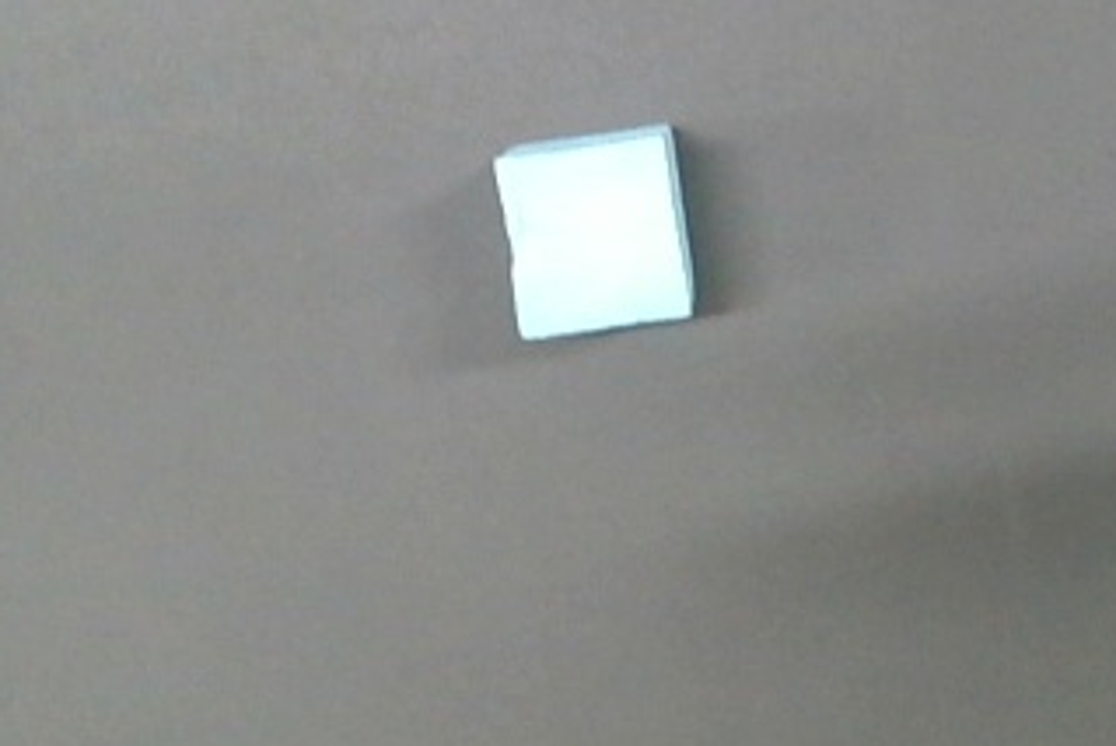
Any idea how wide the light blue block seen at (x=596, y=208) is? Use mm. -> It measures about 57 millimeters.
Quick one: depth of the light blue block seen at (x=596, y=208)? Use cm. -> I'd estimate 45.0 centimeters.
